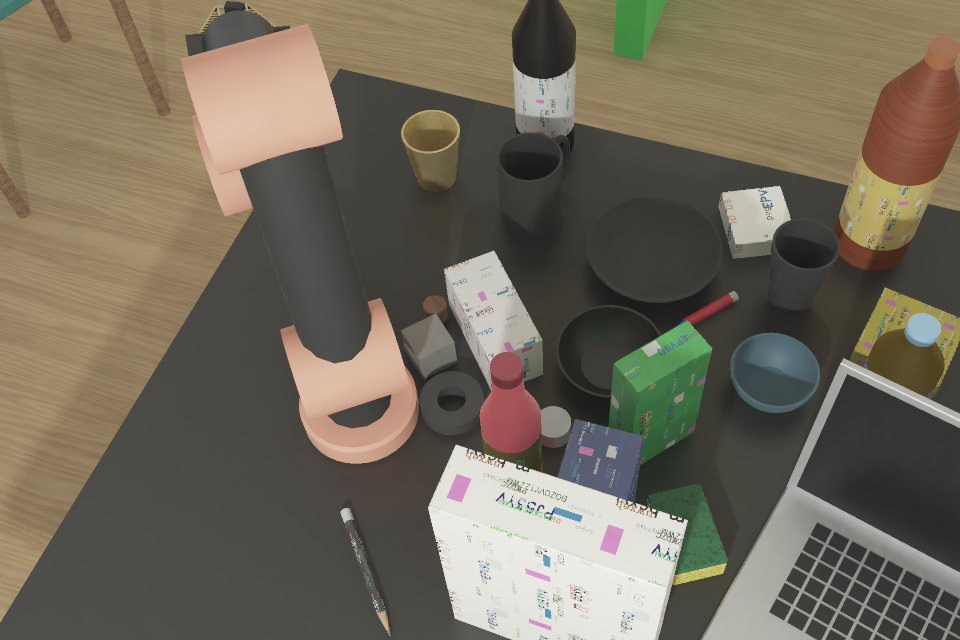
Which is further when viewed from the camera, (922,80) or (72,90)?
(72,90)

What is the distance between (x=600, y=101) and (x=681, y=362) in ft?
4.764

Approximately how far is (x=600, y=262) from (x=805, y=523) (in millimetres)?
387

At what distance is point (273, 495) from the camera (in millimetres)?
1191

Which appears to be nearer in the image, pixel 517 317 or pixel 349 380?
pixel 349 380

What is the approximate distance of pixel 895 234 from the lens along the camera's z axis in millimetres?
1247

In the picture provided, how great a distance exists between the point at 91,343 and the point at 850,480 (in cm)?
153.8

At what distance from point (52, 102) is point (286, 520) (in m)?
1.693

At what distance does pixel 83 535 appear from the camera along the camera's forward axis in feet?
3.866

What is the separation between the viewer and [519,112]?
1.377 m

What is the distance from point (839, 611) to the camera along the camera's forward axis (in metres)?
1.073

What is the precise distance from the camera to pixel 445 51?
8.263ft

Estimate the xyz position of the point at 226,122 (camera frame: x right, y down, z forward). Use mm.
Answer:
(-203, -158, 879)

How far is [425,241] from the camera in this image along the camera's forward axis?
1.370 m

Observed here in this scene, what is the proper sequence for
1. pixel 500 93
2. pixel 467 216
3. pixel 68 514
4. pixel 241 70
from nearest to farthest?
pixel 241 70
pixel 68 514
pixel 467 216
pixel 500 93

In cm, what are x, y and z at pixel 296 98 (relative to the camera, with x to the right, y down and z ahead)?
(-14.8, -17.9, 88.6)

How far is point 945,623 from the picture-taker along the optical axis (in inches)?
41.70
